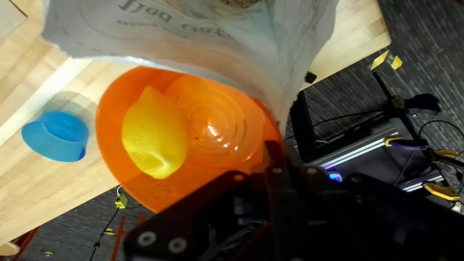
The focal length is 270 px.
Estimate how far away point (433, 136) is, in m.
1.707
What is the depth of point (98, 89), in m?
0.488
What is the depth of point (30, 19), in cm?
39.6
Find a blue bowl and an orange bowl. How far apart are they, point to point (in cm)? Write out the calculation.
Blue bowl: pixel (56, 134), depth ≈ 54.9 cm
Orange bowl: pixel (221, 127), depth ≈ 20.1 cm
Gap across the image ≈ 35.5 cm
Depth gap = 54.9 − 20.1 = 34.8 cm
Straight-line distance = √(gap across the image² + depth gap²) = √(35.5² + 34.8²) = 49.7 cm
